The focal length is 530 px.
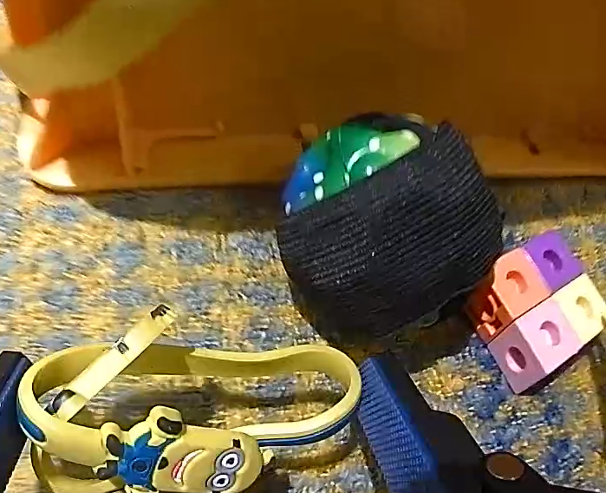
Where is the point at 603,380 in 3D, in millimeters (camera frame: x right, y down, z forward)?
(109, 47, 164)

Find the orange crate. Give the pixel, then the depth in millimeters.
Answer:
(375, 23), 144 millimeters

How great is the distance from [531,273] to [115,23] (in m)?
0.141

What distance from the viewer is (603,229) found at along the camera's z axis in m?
0.198

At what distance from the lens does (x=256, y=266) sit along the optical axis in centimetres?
16.5

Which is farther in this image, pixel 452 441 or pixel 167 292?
pixel 167 292

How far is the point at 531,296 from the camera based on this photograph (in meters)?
0.157

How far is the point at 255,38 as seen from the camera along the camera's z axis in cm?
14.1

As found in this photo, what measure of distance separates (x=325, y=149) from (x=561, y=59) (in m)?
0.101

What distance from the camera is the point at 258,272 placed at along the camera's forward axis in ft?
0.537

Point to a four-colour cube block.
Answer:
[539, 311]

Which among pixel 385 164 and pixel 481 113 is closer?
pixel 385 164

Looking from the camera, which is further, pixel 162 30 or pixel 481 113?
pixel 481 113

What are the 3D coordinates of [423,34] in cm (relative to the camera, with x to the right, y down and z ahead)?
(3.9, -6.3, 15.0)

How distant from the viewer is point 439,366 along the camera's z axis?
158 mm

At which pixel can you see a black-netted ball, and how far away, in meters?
(389,240), 0.122 meters

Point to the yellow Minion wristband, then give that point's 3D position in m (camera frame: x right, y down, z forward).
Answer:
[176,428], at (-0.023, 0.035, 0.097)

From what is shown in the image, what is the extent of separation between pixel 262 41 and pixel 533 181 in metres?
0.127

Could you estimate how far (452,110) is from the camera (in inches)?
7.29

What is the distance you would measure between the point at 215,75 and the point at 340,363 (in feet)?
0.293

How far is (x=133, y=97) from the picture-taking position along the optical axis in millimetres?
145
